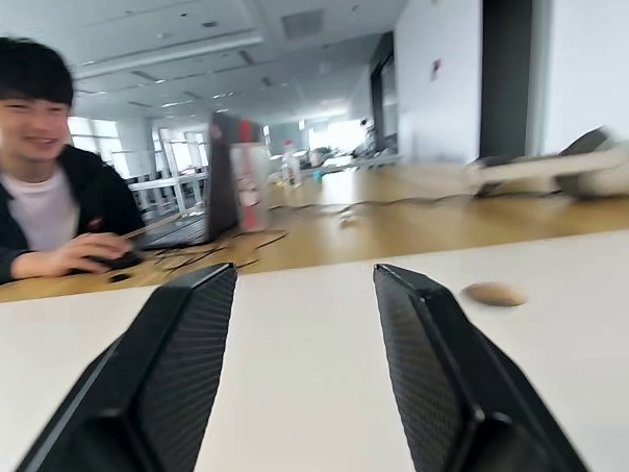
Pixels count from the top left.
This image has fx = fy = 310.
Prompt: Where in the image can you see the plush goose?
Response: I don't see the plush goose anywhere in the frame.

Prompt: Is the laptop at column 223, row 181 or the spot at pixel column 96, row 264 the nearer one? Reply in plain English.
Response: For the laptop at column 223, row 181 versus the spot at pixel column 96, row 264, closer to the camera is the spot at pixel column 96, row 264.

